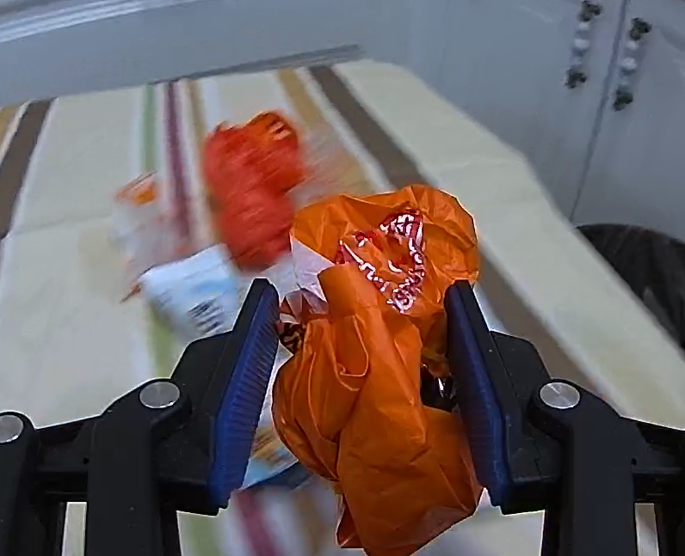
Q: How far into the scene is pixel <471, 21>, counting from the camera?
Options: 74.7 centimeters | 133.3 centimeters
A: 74.7 centimeters
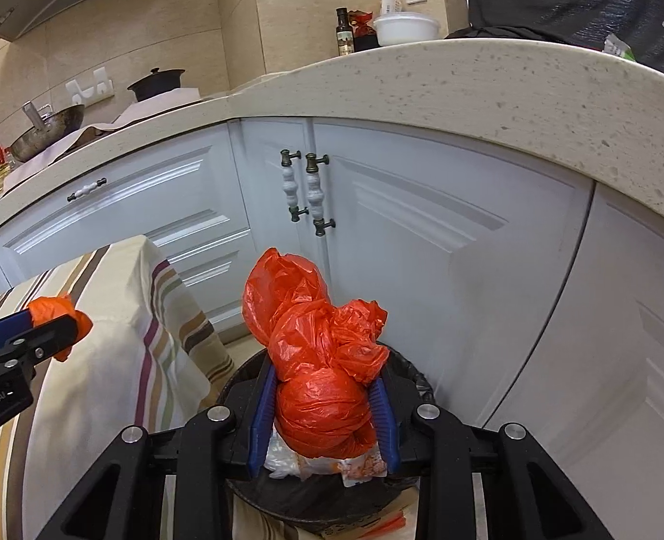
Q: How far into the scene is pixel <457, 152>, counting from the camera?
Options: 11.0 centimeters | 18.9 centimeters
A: 18.9 centimeters
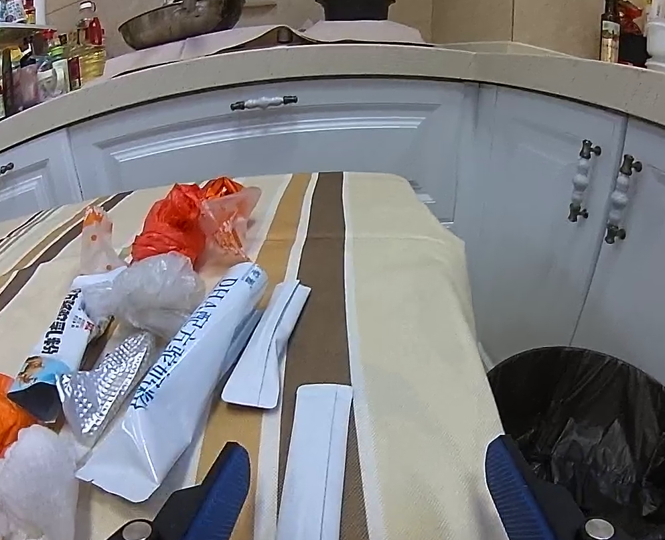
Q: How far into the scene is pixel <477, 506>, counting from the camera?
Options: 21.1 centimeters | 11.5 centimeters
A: 11.5 centimeters
